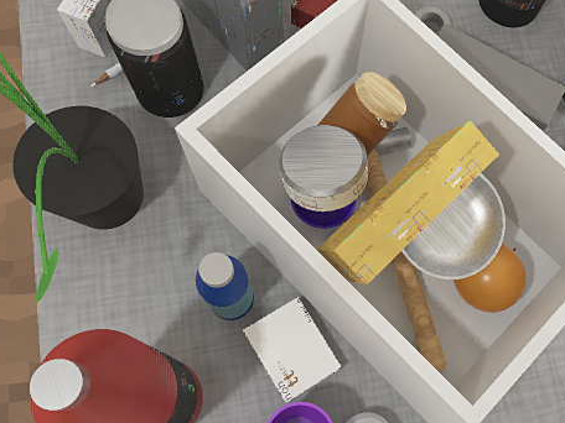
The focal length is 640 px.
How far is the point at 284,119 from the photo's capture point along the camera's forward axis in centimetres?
75.3

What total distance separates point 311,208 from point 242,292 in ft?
0.348

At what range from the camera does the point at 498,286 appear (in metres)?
0.648

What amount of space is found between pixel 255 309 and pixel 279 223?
0.589ft

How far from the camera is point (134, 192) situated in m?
0.701

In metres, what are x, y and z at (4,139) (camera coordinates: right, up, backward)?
(-0.667, 0.174, -1.663)

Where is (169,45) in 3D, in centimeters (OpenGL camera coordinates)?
(-11.2, 16.8, -67.1)

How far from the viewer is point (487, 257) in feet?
2.138

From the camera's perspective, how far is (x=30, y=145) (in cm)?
67.7

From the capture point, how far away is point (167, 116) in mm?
795

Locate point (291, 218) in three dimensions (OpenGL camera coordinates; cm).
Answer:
(1.2, -0.8, -75.6)

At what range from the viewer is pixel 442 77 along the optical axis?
0.657 meters

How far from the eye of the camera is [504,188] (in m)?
0.711

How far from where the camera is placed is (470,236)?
0.673 m
